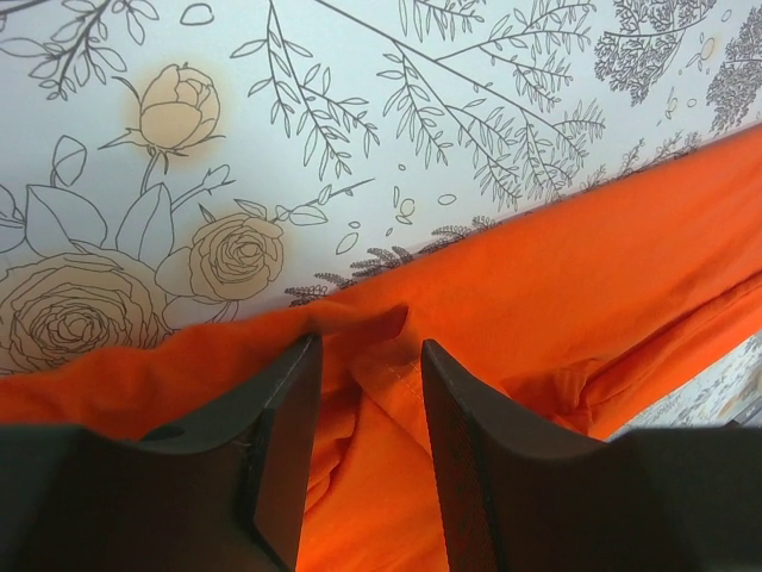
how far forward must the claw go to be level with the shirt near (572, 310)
Around 2 inches to go.
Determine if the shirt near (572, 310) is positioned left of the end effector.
no
